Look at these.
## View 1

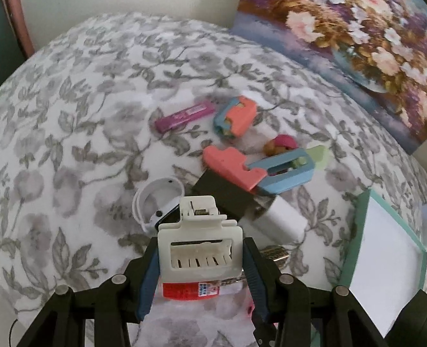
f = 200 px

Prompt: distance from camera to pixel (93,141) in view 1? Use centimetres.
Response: That's 21.6 centimeters.

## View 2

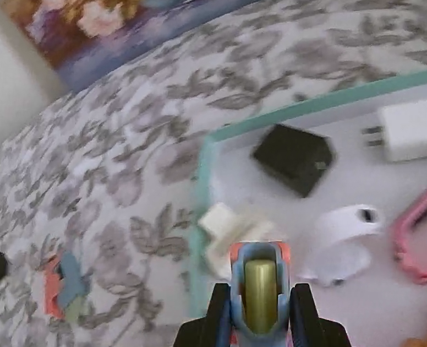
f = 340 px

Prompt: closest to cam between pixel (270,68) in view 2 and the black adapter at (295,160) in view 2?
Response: The black adapter at (295,160) in view 2, by the look of it.

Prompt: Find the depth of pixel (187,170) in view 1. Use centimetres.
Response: Looks like 21.9 centimeters.

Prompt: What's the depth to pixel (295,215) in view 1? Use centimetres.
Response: Maybe 17.3 centimeters.

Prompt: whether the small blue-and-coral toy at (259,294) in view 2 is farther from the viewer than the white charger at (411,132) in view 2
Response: No

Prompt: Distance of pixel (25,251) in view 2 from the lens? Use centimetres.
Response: Pixel (25,251) in view 2 sits about 43.6 centimeters away.

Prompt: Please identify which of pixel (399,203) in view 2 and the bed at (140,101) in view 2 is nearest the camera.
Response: The nearer one is pixel (399,203) in view 2.

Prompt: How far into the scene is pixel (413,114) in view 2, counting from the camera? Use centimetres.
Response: Its depth is about 20.9 centimeters.

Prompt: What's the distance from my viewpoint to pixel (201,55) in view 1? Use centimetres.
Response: Depth: 32.5 centimeters.

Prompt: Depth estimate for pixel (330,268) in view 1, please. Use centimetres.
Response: I'd say 19.4 centimeters.

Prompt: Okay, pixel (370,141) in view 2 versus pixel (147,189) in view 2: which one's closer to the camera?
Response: Pixel (370,141) in view 2 is closer to the camera.

